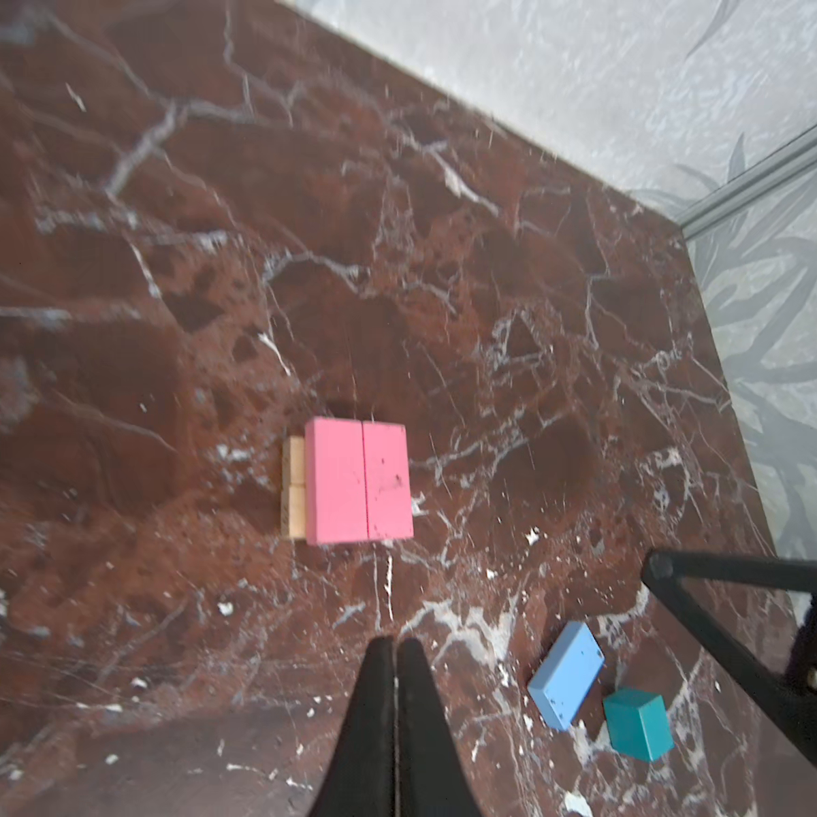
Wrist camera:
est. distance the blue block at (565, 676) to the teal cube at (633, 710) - 5.8cm
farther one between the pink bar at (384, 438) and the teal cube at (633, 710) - the teal cube
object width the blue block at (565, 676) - 3.7cm
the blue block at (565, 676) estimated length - 6.3cm
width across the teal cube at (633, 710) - 4.0cm
